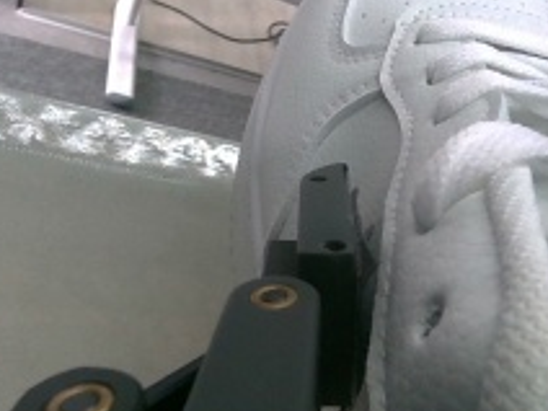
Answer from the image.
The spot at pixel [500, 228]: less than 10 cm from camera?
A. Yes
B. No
A.
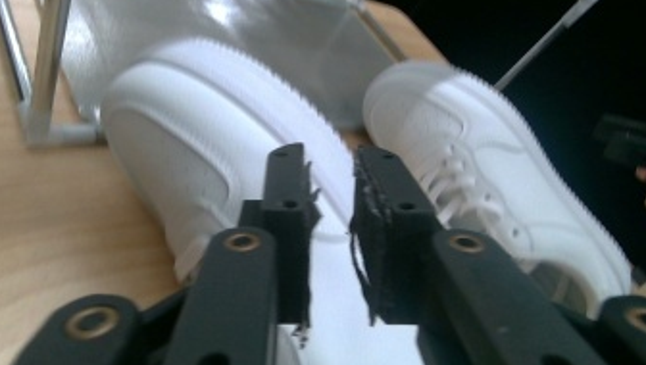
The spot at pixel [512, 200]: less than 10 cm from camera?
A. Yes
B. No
B.
